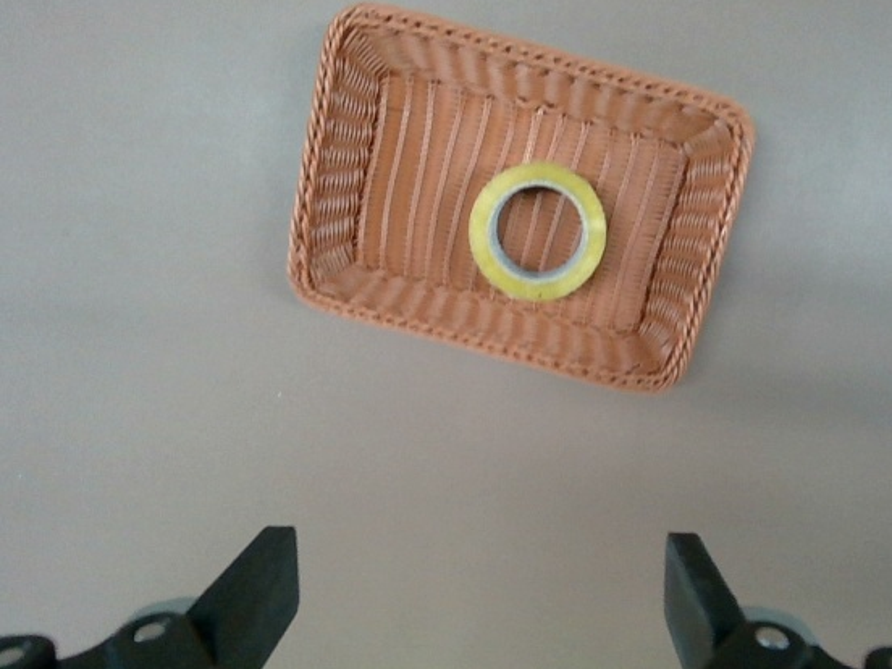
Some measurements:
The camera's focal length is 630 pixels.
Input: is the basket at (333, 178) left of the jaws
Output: yes
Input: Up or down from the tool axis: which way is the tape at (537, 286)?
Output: up
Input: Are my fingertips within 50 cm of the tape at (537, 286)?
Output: yes
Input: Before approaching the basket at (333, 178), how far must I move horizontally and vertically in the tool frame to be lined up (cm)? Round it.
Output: left 15 cm and up 16 cm
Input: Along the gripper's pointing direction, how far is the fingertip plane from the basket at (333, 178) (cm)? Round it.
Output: around 38 cm
